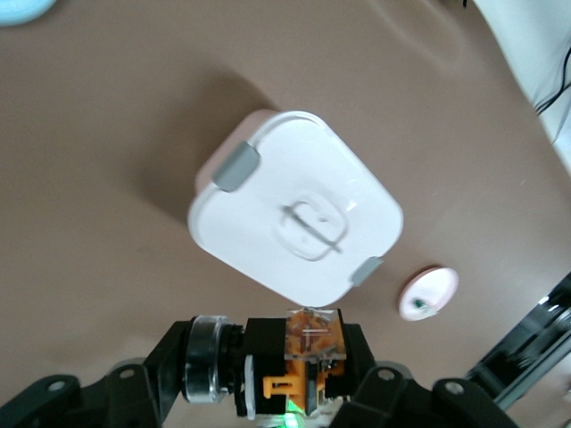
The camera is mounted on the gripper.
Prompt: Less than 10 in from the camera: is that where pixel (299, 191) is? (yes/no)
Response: No

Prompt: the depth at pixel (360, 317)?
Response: Around 36.8 in

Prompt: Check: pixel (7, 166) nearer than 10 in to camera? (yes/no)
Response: No

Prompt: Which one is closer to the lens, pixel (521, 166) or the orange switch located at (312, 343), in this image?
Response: The orange switch located at (312, 343)

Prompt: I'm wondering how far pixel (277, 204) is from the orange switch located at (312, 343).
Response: Around 14.1 in

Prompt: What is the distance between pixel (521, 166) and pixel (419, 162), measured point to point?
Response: Around 13.1 in

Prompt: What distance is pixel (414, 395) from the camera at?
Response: Around 4.2 in

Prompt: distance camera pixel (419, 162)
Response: Around 29.2 in

